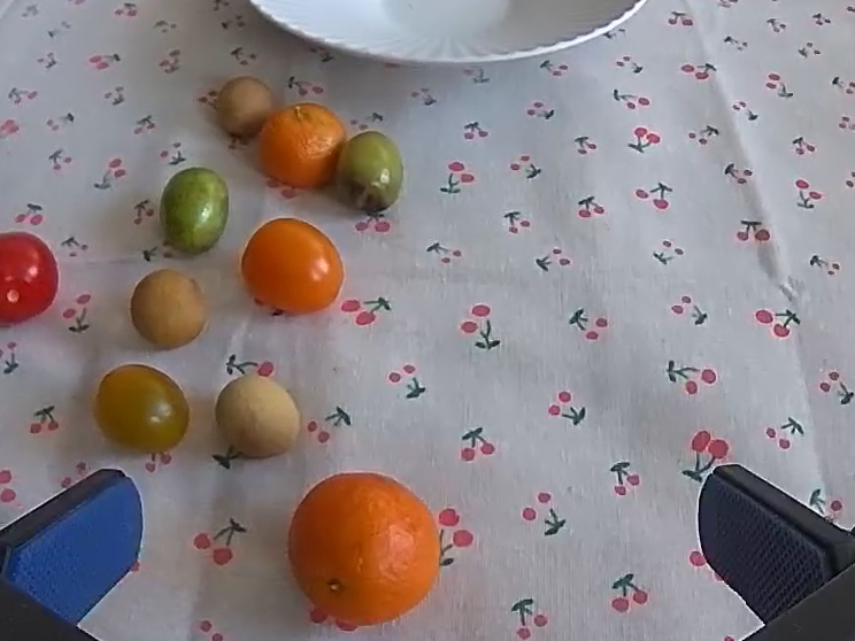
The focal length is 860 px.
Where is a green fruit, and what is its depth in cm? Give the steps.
Position in the image: (193, 208)
Edges: (194, 167), (194, 253)
Size in pixels = 253 - 167 = 86 px
Actual size ≈ 3.5 cm
Depth = focal length × actual size / size in pixels = 860 × 3.5 / 86 = 35.0 cm
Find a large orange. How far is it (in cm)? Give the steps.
Position in the image: (360, 535)
Edges: (287, 548), (438, 548)
Size in pixels = 438 - 287 = 151 px
Actual size ≈ 4.2 cm
Depth = focal length × actual size / size in pixels = 860 × 4.2 / 151 = 23.9 cm
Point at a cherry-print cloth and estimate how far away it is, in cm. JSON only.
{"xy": [800, 229], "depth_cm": 34.0}
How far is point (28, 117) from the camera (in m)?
0.40
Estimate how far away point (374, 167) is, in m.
0.34
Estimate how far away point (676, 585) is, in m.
0.24
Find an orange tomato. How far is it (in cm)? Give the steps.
Position in the image: (290, 260)
Edges: (247, 244), (339, 290)
Size in pixels = √((339 - 247)² + (290 - 244)²) = 103 px
Actual size ≈ 3.8 cm
Depth = focal length × actual size / size in pixels = 860 × 3.8 / 103 = 31.7 cm
